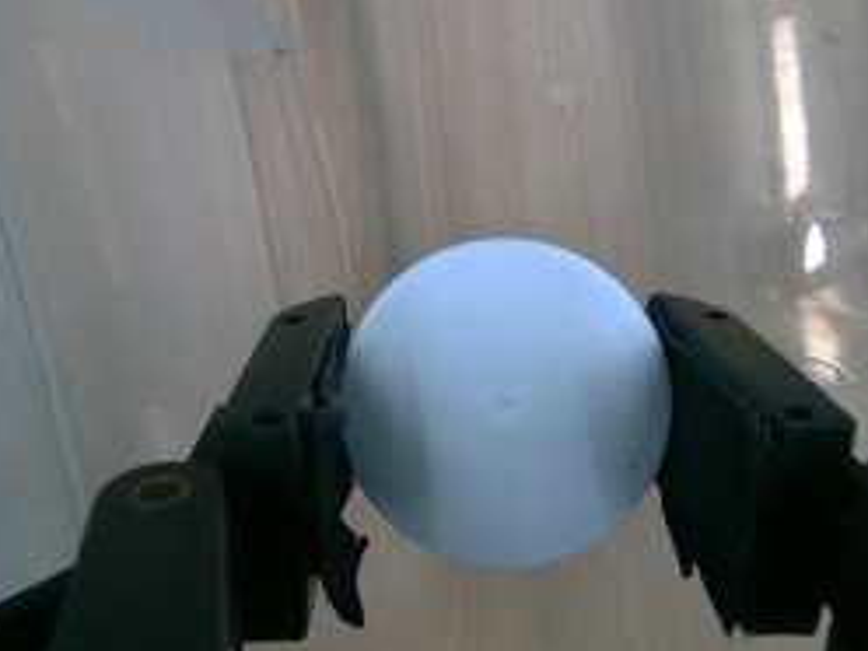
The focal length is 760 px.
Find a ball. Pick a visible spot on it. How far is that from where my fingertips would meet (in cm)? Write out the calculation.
Where the fingertips would meet: pixel (492, 359), depth ≈ 11.2 cm
Ball: pixel (505, 421), depth ≈ 9.0 cm
Ahead = object depth - fingertip depth = 9.0 - 11.2 = -2.2 cm
Right of the fingertips ≈ 0.0 cm
Down from the fingertips ≈ 0.6 cm
Distance = sqrt(ahead^2 + right^2 + down^2) = sqrt((-2.2)^2 + 0.0^2 + 0.6^2) = 2.3 cm
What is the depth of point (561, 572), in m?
0.181
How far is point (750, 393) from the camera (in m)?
0.076
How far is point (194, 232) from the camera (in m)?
0.166
